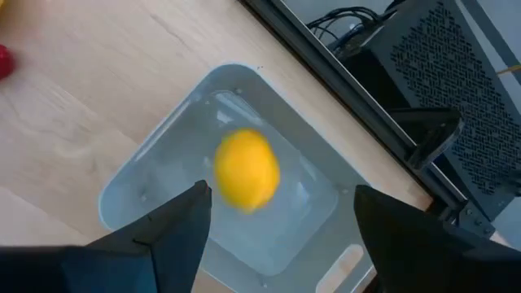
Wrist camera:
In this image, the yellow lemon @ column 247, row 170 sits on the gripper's left.
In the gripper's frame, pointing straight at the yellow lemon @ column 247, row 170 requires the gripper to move down.
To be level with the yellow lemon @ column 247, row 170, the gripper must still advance 9 centimeters.
